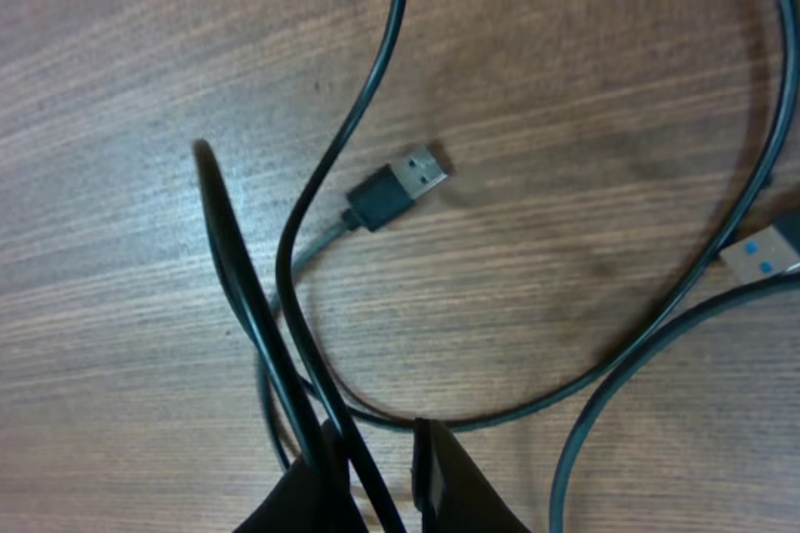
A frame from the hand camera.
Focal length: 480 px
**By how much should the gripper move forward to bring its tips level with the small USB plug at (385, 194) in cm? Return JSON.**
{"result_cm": 7.8}

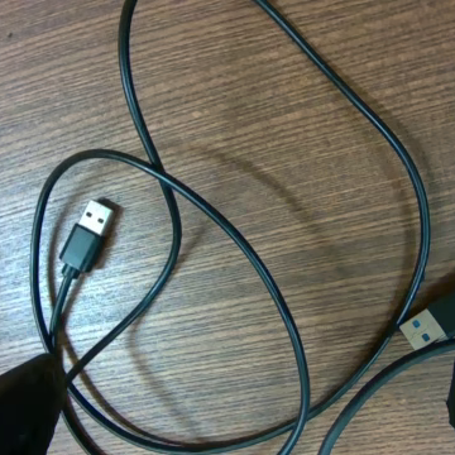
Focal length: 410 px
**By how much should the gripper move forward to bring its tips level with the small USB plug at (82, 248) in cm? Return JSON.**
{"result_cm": 8.5}

